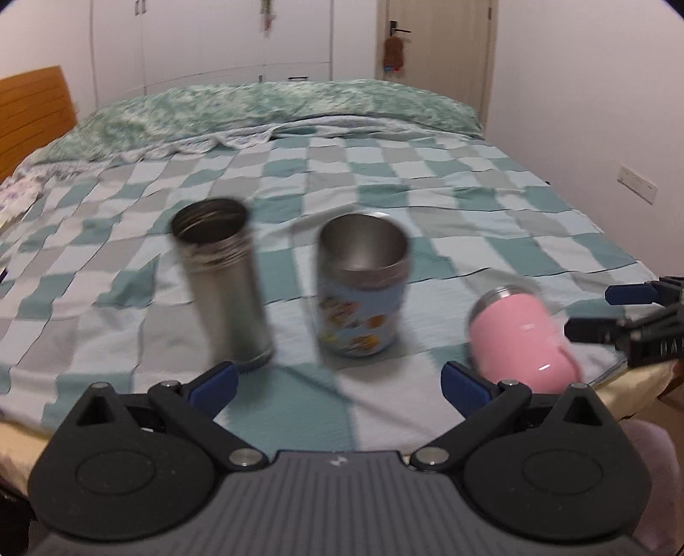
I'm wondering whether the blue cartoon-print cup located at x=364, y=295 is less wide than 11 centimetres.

Yes.

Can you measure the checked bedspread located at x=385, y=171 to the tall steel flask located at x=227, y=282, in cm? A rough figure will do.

58 centimetres.

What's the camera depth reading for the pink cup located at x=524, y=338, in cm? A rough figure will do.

21 centimetres.

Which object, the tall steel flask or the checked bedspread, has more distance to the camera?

The checked bedspread.

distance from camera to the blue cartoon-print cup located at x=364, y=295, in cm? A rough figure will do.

24 centimetres.

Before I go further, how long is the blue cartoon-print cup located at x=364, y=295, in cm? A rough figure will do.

13 centimetres.

